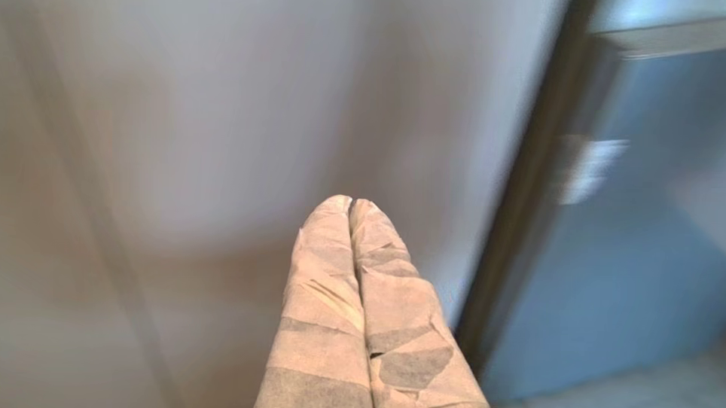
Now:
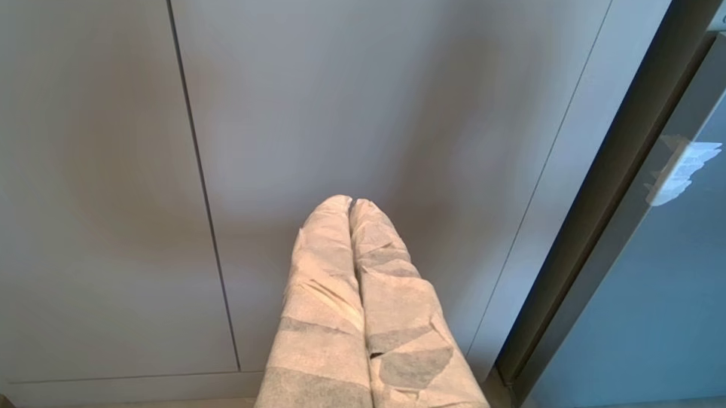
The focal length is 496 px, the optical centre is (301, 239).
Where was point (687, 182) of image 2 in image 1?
[594, 179]
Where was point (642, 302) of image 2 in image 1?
[567, 294]
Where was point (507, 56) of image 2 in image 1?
[402, 73]
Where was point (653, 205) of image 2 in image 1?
[563, 203]
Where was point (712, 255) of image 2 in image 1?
[623, 242]
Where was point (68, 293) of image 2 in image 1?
out of view
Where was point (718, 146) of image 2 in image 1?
[619, 143]
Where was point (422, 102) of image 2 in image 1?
[322, 128]
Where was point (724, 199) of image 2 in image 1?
[627, 190]
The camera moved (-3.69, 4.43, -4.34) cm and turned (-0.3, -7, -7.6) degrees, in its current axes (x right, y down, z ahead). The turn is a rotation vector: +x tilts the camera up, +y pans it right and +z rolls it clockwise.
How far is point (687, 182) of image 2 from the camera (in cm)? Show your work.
Match in image 1: (594, 179)
Lens distortion: small
Without the rotation = (594, 179) rotated by (0.3, 7, 7.6) degrees = (689, 218)
Parallax in y = 218 - 182 = 36 px
Pixels from centre = 218 - 239 = -21 px
Depth = (focal length × move down - pixels from centre × move ahead) / parallax = (496 × 4.43 - (-21) × (-4.34)) / 36 = (2197.28 - 91.14) / 36 = 2106.14 / 36 = 58.5 cm
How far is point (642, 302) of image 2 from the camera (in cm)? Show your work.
Match in image 1: (567, 294)
Lens distortion: small
Without the rotation = (567, 294) rotated by (0.3, 7, 7.6) degrees = (640, 337)
Parallax in y = 337 - 302 = 35 px
Pixels from centre = 337 - 239 = 98 px
Depth = (focal length × move down - pixels from centre × move ahead) / parallax = (496 × 4.43 - 98 × (-4.34)) / 35 = (2197.28 - (-425.32)) / 35 = 2622.6 / 35 = 74.9 cm
